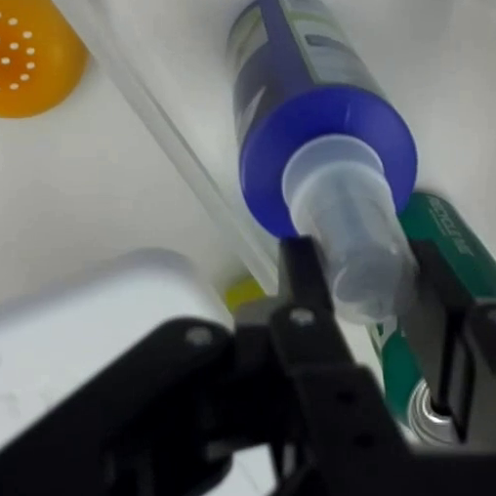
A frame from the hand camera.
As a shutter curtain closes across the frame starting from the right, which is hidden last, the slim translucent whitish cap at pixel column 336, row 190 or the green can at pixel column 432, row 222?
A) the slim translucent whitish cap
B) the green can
A)
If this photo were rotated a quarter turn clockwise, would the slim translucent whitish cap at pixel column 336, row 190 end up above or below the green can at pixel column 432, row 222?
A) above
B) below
A)
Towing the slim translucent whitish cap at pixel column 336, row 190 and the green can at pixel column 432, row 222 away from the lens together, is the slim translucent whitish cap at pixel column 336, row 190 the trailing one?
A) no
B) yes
B)
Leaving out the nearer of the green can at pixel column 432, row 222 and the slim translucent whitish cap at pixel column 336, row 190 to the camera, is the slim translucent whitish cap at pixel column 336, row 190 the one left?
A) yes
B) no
B)
